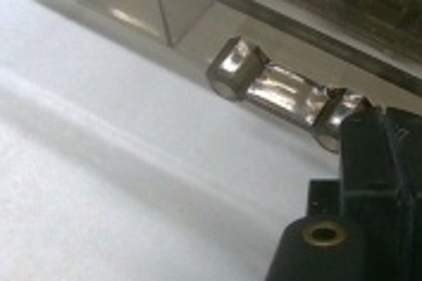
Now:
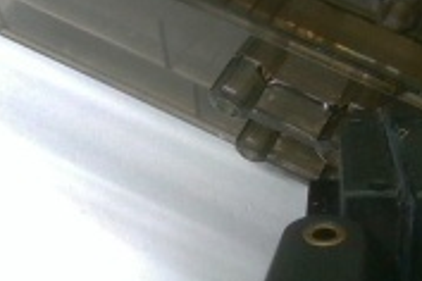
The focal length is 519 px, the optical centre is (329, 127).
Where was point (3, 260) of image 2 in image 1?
[126, 84]
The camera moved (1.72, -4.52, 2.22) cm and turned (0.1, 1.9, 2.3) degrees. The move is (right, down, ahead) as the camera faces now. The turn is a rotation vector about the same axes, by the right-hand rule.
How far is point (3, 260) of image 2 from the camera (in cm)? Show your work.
Same point in image 1: (126, 84)
Lens distortion: small
With the camera's turn undone = (126, 84) rotated by (-0.1, -1.9, -2.3) degrees = (104, 93)
Disparity in y = 93 - 260 = -167 px
Pixels from centre = 93 - 127 = -34 px
Depth = (focal length * move down - pixels from centre * move ahead) / disparity = (519 * (-4.52) - (-34) * 2.22) / (-167) = (-2345.88 - (-75.48)) / (-167) = -2270.4 / (-167) = 13.6 cm
